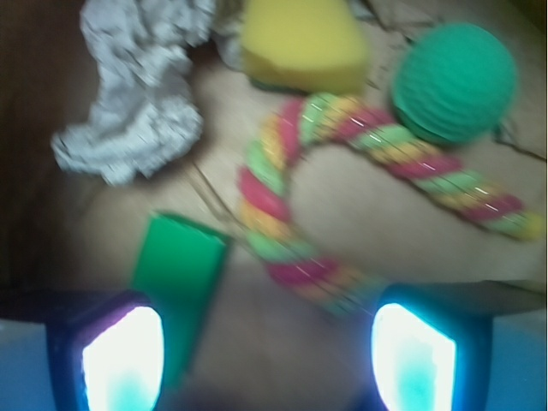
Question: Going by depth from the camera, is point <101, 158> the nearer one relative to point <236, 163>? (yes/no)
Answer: Yes.

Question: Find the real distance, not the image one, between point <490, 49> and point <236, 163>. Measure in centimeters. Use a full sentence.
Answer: The distance from point <490, 49> to point <236, 163> is 9 cm.

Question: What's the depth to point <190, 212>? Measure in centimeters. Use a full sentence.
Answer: The distance from the camera to point <190, 212> comes out to 12 cm.

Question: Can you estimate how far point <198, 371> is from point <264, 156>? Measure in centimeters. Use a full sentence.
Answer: The vector from point <264, 156> to point <198, 371> has a length of 9 cm.

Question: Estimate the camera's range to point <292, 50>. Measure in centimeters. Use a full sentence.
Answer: From where the picture was taken, point <292, 50> is about 9 cm away.

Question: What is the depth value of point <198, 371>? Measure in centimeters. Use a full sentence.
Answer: The camera sees point <198, 371> at a depth of 12 cm.

